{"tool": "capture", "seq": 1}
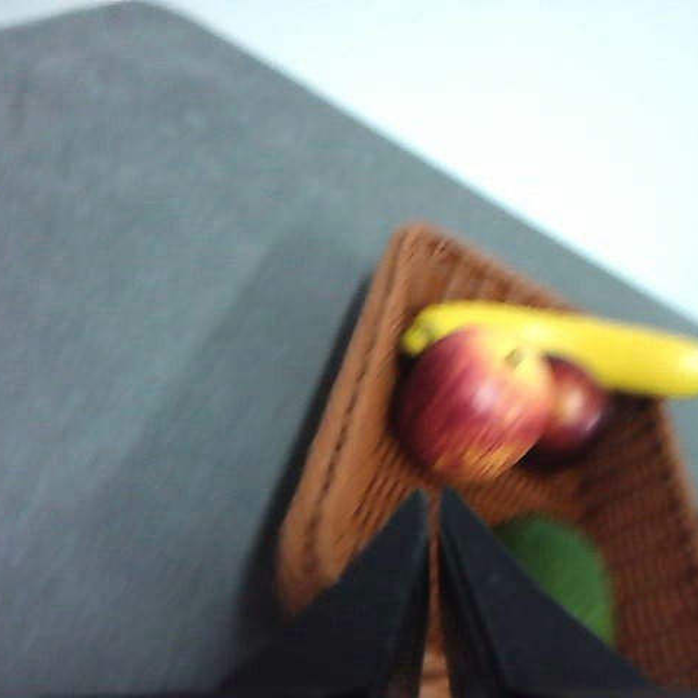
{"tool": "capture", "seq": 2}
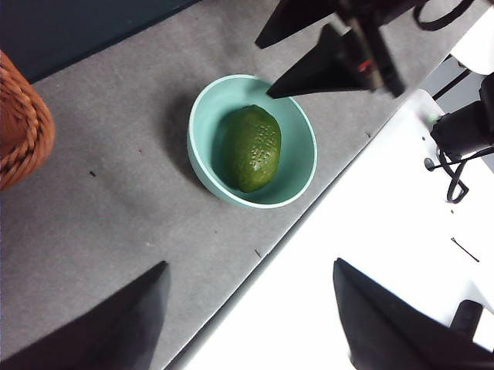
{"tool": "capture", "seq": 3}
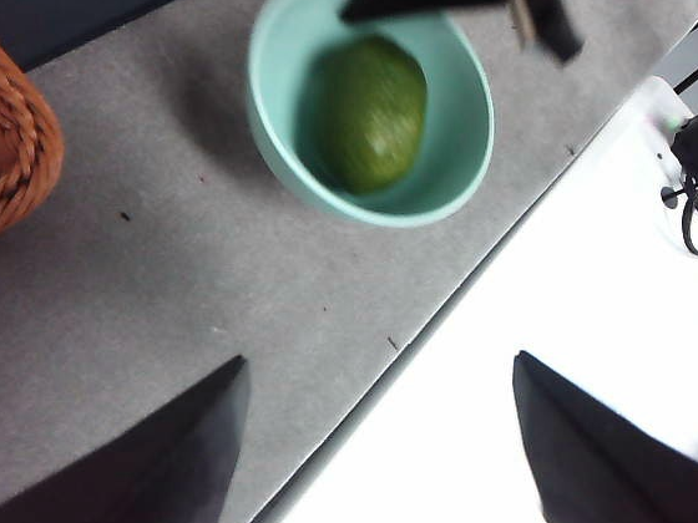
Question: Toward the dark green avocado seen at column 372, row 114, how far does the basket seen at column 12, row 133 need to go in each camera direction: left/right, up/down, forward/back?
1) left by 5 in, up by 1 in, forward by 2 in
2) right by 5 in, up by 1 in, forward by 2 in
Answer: 2

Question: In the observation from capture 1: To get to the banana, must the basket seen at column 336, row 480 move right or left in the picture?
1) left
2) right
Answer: 2

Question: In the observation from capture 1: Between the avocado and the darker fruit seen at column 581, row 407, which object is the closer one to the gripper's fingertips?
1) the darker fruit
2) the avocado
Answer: 2

